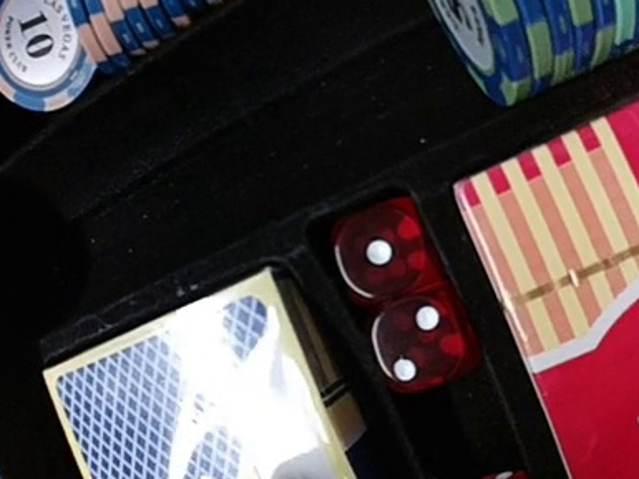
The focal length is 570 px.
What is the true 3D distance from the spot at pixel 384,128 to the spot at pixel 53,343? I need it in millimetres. 86 millimetres
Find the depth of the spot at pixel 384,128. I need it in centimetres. 10.7 centimetres
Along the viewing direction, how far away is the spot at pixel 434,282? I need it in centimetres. 9.2 centimetres
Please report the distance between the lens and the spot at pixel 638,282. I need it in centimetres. 7.4 centimetres
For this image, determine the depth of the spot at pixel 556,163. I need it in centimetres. 7.9 centimetres
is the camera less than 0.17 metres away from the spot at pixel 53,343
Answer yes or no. yes
